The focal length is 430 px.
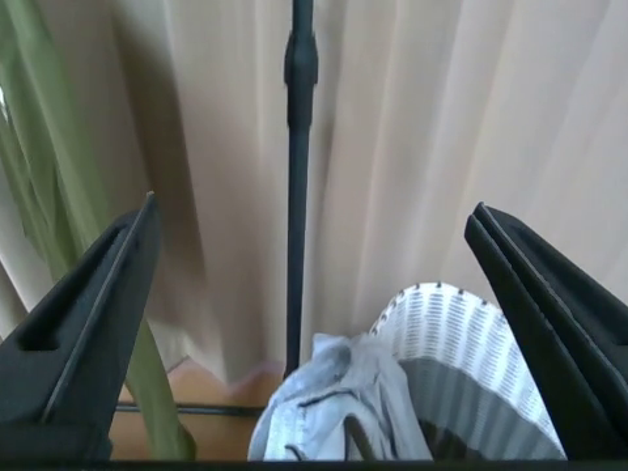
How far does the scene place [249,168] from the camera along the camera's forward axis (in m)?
0.655

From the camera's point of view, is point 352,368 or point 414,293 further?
point 414,293

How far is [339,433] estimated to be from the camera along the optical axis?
452 millimetres

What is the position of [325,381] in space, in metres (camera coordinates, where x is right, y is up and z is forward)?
(0.012, -0.166, 0.478)

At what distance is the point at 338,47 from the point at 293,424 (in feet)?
1.553

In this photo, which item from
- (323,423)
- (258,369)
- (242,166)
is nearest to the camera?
(323,423)

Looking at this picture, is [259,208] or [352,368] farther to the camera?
[259,208]

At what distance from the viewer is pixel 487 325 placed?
2.147 ft

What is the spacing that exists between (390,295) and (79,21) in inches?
24.09

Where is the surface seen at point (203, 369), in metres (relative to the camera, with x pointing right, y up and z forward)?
(-0.264, -0.320, 0.984)

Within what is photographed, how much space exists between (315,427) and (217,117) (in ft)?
1.407

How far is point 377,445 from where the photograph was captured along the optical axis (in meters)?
0.452

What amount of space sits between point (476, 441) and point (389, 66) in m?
0.653

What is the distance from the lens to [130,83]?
56.8 cm

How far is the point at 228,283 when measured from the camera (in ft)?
2.630

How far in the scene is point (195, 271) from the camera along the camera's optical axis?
2.567 ft

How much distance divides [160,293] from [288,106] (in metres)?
0.527

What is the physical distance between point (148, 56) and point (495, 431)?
2.579ft

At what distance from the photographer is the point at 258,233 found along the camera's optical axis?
2.439ft

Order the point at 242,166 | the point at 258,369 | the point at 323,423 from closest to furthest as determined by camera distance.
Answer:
1. the point at 323,423
2. the point at 242,166
3. the point at 258,369

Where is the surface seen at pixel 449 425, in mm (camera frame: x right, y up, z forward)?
(252, -357, 801)

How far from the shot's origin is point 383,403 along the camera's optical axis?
0.480m
